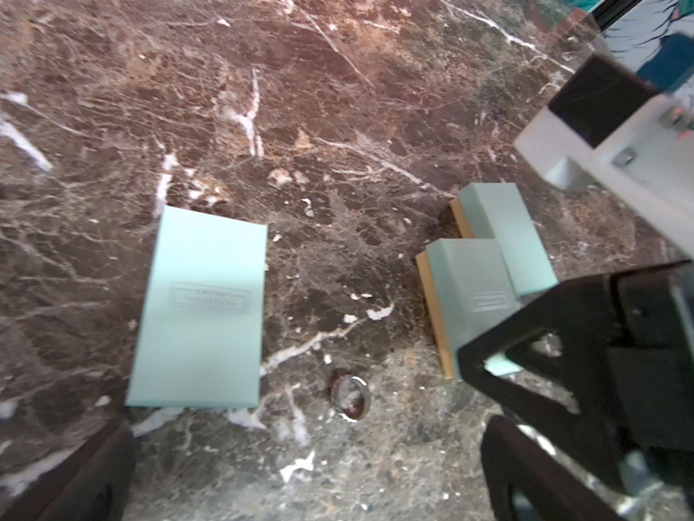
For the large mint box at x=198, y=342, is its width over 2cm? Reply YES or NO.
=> YES
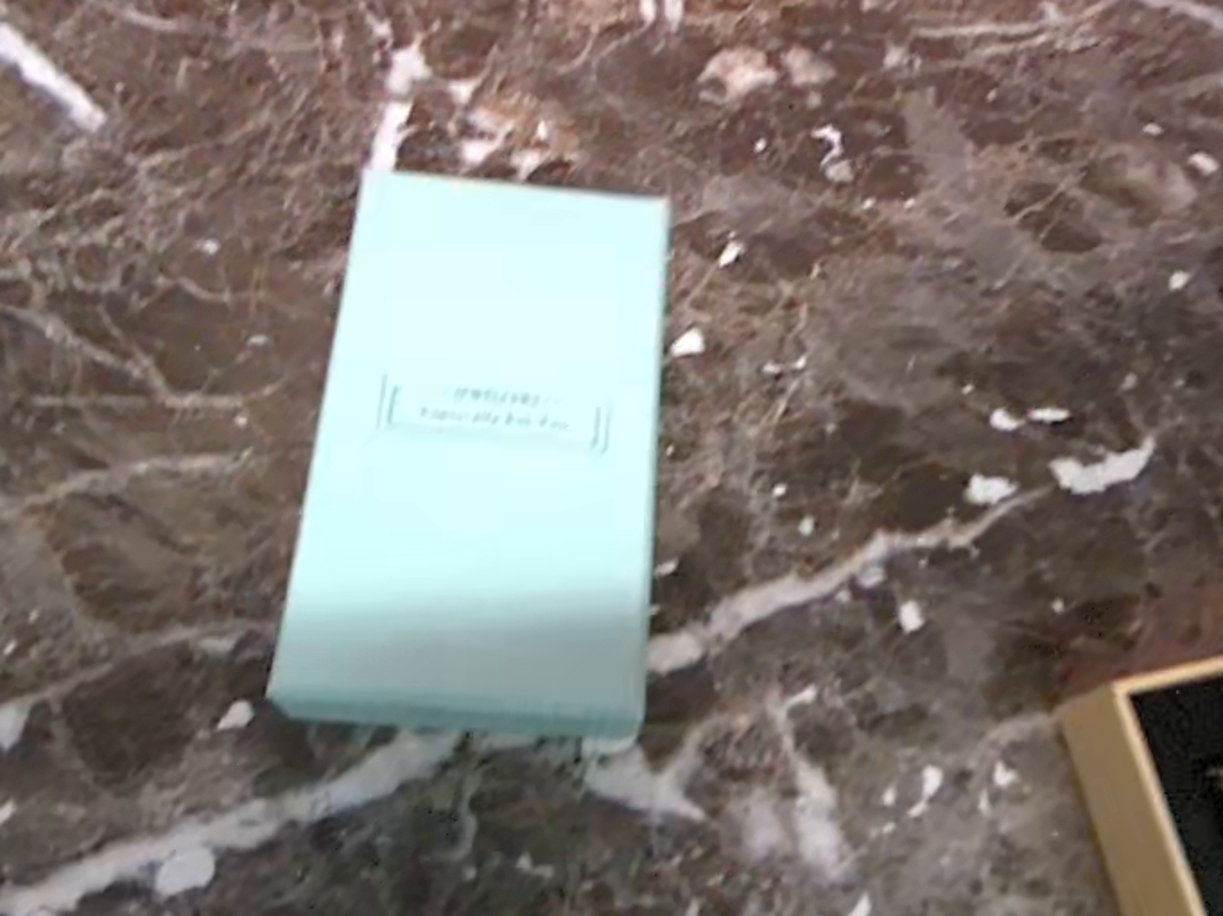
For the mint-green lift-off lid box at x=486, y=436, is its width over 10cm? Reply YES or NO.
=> NO
